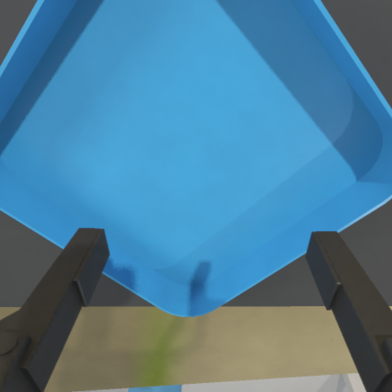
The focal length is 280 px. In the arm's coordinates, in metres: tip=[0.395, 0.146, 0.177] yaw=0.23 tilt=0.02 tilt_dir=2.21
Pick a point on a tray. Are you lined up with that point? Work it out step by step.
Tray: pixel (185, 139)
Going straight down, the gripper lands at: (210, 137)
Offset right in the image ≈ -0.017 m
Offset up in the image ≈ -0.001 m
Image right, in the arm's axes = (cos(yaw), sin(yaw)) = (cos(0.23), sin(0.23)) = (0.974, 0.228)
Image up, in the arm's axes = (-sin(yaw), cos(yaw)) = (-0.228, 0.974)
Move = offset right × image right + offset up × image up = -0.017 × (0.974, 0.228) + (-0.001) × (-0.228, 0.974) = (-0.016, -0.005) m
Goal = tip + move = (0.395, 0.146) + (-0.016, -0.005) = (0.379, 0.141) m
Distance to move = √((-0.016)² + (-0.005)²) = 0.017 m
Lined up (within 0.02 m)? 0.017 < 0.02, so yes
